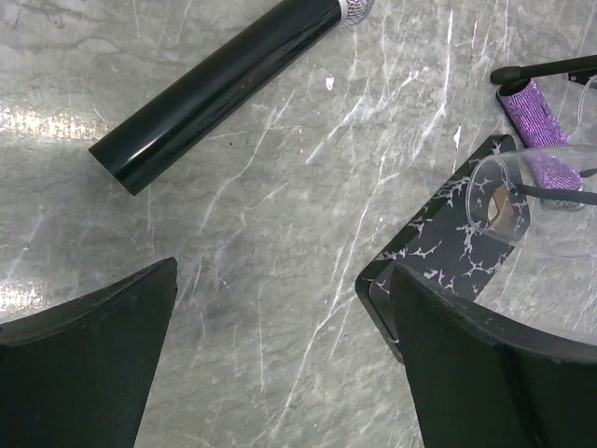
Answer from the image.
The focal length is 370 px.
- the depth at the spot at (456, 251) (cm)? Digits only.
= 39.4
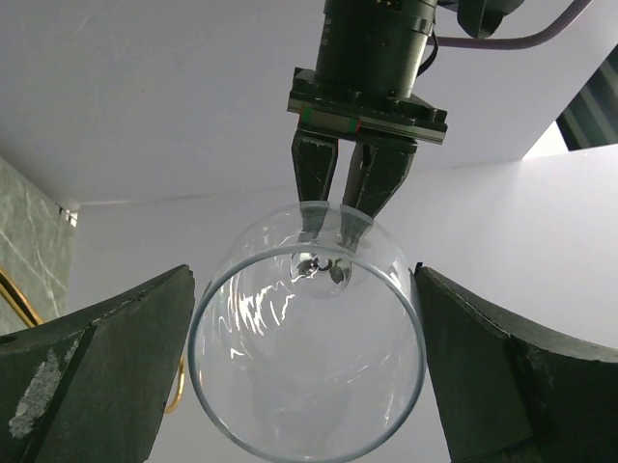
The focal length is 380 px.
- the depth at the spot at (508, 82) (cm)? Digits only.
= 58.2
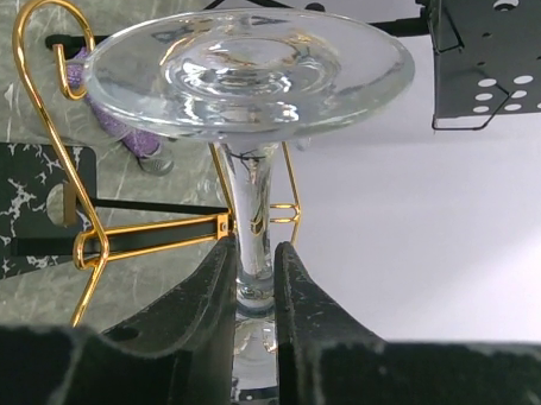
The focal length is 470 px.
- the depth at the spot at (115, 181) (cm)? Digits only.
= 67.1
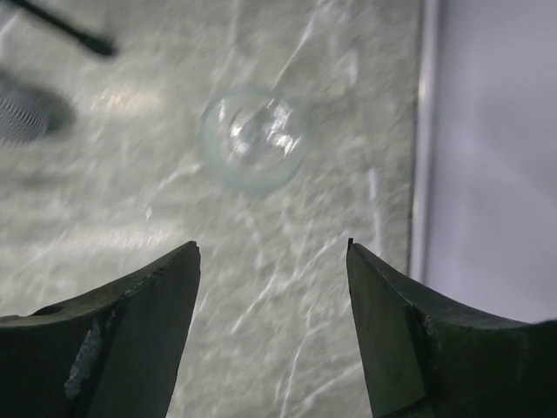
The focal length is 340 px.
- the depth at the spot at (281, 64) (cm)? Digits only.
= 30.4
